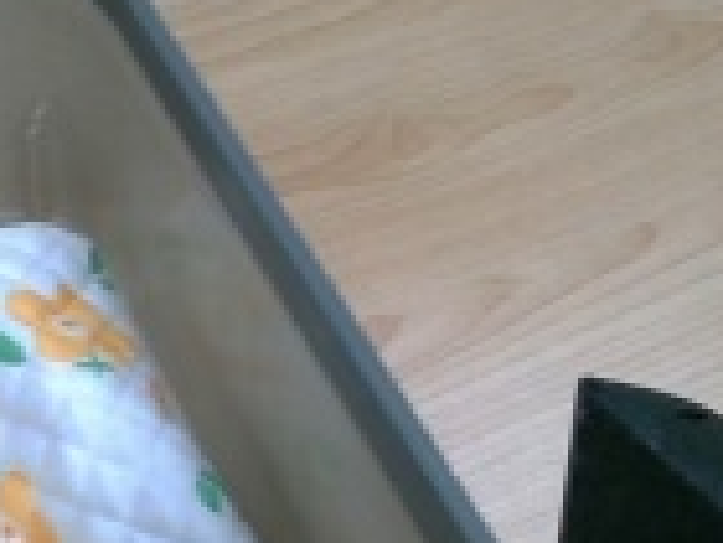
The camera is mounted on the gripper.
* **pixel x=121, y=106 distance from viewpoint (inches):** 9.8
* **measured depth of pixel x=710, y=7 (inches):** 16.0
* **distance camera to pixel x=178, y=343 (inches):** 10.2
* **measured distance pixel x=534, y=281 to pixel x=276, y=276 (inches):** 5.2
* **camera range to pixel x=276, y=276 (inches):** 8.0
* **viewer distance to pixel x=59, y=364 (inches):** 8.8
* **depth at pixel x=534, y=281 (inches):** 12.5
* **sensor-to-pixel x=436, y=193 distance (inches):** 13.2
